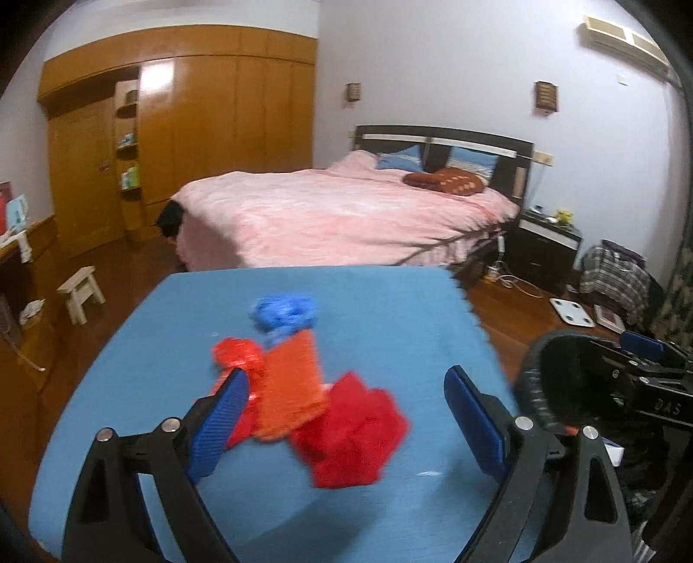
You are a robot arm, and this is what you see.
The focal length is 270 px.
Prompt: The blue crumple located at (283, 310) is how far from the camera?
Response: 33.4 cm

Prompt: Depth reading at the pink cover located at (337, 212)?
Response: 79.1 cm

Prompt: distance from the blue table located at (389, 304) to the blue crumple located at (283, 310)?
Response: 17.1 cm

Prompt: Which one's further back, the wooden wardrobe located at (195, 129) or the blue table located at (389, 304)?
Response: the wooden wardrobe

